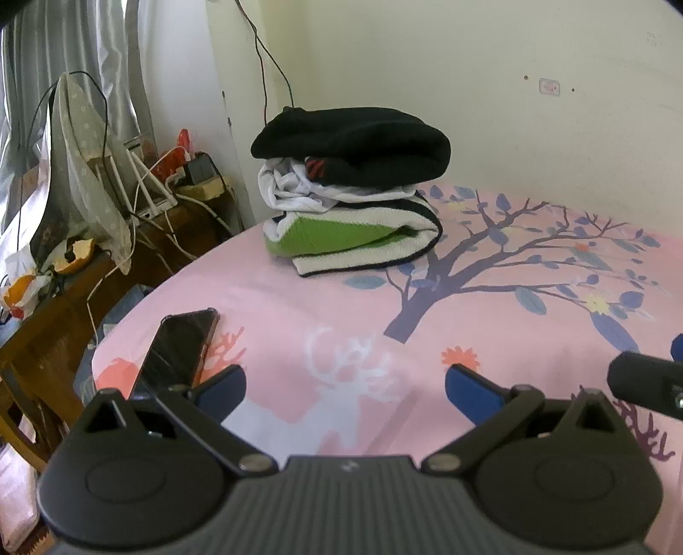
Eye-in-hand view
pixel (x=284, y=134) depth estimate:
29.2 cm
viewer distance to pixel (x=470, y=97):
42.3 cm
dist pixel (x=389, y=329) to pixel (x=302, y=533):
24.0 cm
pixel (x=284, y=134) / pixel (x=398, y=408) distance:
27.5 cm
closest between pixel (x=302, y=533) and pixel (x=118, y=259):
pixel (x=302, y=533)
